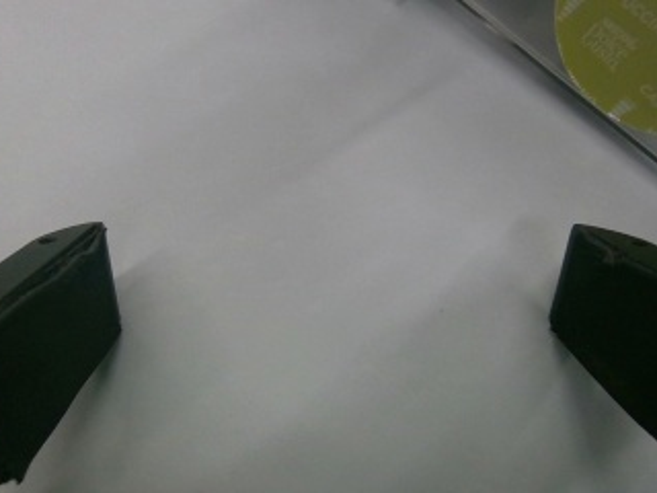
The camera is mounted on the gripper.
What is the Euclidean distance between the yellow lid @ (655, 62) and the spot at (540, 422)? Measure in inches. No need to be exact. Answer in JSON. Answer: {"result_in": 3}
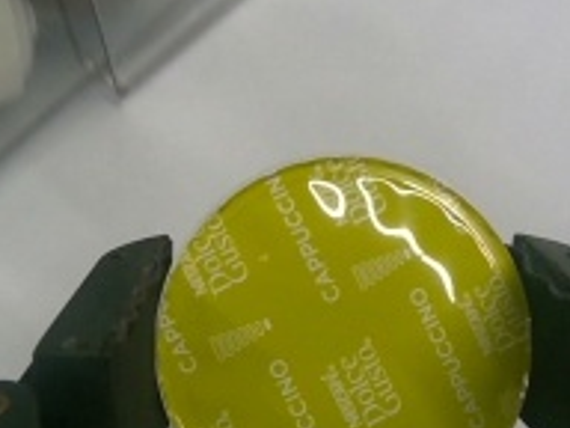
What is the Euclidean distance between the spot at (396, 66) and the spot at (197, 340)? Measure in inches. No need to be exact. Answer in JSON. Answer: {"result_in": 5}
